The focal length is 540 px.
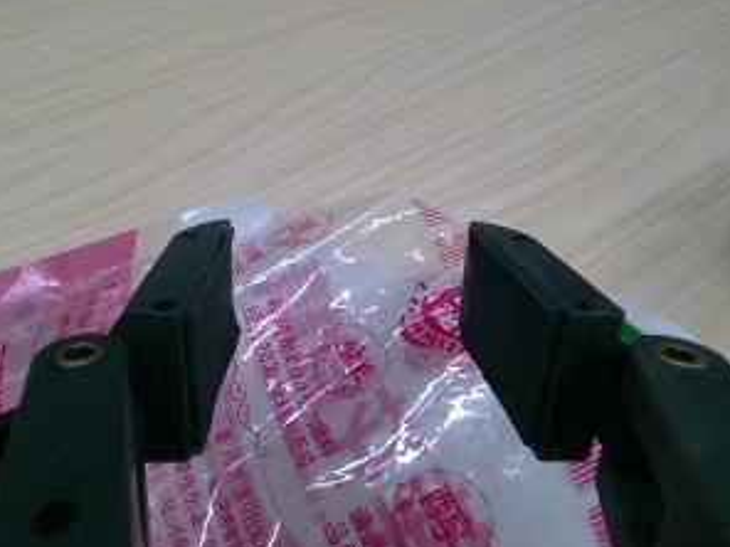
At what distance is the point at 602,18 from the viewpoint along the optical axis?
316 millimetres

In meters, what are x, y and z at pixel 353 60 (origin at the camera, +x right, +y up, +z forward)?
(-0.006, 0.109, 0.272)

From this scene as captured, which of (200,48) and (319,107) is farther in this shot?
(200,48)

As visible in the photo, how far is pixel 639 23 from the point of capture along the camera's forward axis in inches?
12.39

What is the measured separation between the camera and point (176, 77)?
25.2 centimetres

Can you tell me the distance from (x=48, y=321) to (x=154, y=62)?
0.16 m

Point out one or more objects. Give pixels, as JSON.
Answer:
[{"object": "bag", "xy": [348, 378]}]

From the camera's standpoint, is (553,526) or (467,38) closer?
(553,526)

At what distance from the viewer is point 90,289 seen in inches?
6.16

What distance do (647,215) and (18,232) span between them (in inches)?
9.50

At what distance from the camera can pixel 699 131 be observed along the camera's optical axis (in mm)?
256

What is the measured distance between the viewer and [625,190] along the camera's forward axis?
0.747 ft

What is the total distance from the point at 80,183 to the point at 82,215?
0.02m

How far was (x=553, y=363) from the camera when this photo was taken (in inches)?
3.15

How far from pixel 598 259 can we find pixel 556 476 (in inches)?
3.34

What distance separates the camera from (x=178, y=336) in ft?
0.24

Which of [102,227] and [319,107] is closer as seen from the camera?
[102,227]

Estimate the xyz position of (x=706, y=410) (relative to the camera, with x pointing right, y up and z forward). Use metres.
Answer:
(0.039, -0.016, 0.065)
